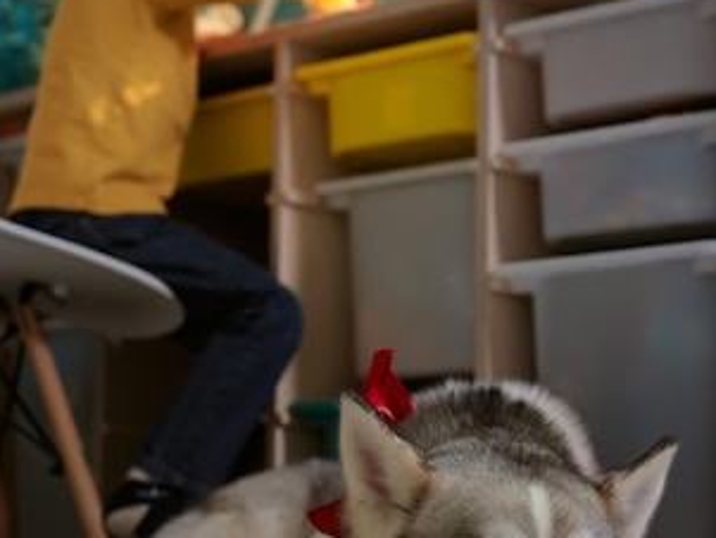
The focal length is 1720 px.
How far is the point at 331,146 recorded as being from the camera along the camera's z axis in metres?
3.00

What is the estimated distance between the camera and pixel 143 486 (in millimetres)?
2741

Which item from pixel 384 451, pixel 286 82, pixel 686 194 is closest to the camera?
pixel 384 451

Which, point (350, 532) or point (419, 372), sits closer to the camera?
point (350, 532)

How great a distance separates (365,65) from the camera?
9.49 feet

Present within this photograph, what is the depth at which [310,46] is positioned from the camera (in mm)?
3041

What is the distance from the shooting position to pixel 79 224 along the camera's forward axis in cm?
290

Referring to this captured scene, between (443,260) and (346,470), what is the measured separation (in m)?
1.04

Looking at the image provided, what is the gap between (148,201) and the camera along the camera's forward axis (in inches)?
117

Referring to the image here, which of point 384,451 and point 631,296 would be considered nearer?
point 384,451

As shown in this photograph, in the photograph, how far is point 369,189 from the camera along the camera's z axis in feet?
9.63

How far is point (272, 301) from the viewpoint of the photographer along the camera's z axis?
285 cm

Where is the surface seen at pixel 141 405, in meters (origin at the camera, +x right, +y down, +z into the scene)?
(-0.43, 0.27, 3.43)

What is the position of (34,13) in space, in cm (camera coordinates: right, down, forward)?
(-70, -55, 376)

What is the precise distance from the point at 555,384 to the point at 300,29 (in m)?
0.82

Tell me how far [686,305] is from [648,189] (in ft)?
0.62

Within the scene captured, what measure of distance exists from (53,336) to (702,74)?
157cm

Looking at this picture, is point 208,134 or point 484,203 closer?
point 484,203

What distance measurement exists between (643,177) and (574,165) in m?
0.13

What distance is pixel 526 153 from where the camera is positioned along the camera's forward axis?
2643 millimetres

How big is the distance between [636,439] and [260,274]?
0.73 meters

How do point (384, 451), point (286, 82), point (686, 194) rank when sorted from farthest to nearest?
point (286, 82)
point (686, 194)
point (384, 451)

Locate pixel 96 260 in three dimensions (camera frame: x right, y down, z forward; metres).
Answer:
(-0.40, -0.01, 2.63)
